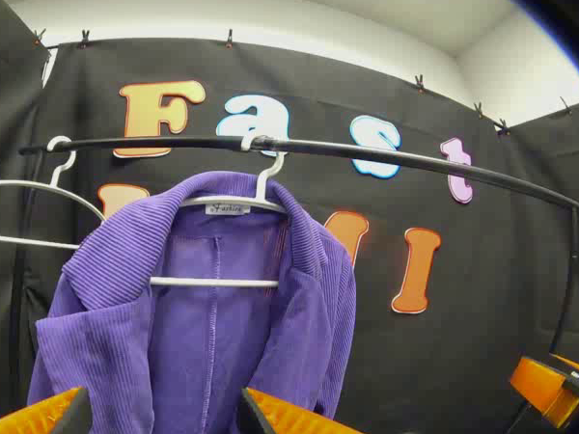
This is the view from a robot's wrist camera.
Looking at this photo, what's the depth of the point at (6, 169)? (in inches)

23.3 in.

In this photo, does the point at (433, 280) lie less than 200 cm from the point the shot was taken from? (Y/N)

Y.

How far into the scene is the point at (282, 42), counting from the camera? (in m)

1.088 m.

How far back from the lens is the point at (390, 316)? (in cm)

86.7 cm.

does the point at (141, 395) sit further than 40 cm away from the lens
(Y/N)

N.

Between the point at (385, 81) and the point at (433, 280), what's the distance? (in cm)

82.2 cm.

